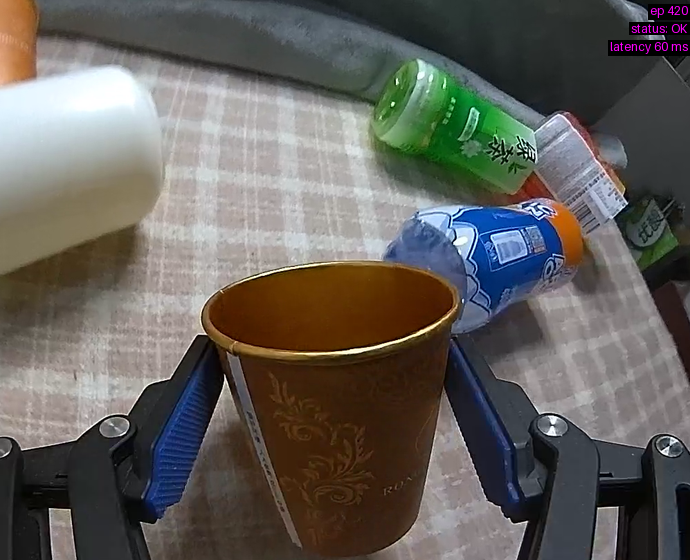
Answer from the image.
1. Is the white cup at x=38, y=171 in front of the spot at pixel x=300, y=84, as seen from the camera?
Yes.
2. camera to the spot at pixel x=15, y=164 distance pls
Approximately 104 mm.
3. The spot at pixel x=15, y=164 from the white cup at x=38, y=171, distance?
9 mm
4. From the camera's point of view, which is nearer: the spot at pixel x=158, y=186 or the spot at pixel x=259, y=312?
That's the spot at pixel x=259, y=312.
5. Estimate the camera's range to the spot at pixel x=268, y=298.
Estimated at 135 mm.
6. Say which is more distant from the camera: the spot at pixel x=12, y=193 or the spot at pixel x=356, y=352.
It's the spot at pixel x=12, y=193.
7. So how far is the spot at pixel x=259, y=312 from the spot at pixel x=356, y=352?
I get 57 mm.
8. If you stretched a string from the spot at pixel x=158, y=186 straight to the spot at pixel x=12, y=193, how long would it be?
Just about 61 mm.
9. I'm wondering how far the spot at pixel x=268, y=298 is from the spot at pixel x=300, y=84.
~218 mm
